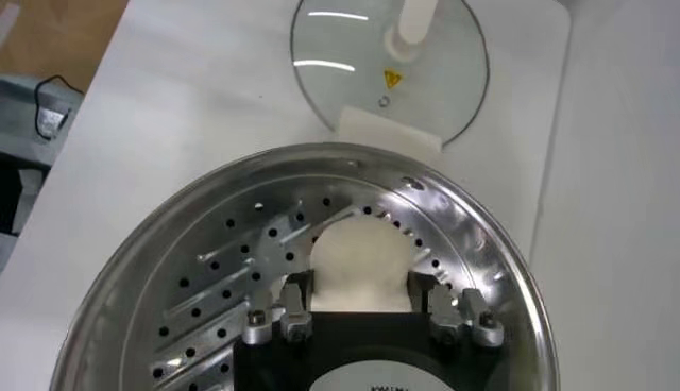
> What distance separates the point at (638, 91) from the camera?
The point at (638, 91) sits about 40.8 centimetres away.
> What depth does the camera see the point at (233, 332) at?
Approximately 25.7 centimetres.
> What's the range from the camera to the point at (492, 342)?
I'd say 14.5 centimetres.
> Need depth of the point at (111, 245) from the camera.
It's about 38.5 centimetres away.
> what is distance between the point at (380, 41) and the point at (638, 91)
Around 31.7 centimetres.
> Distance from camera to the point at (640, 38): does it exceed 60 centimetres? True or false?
false
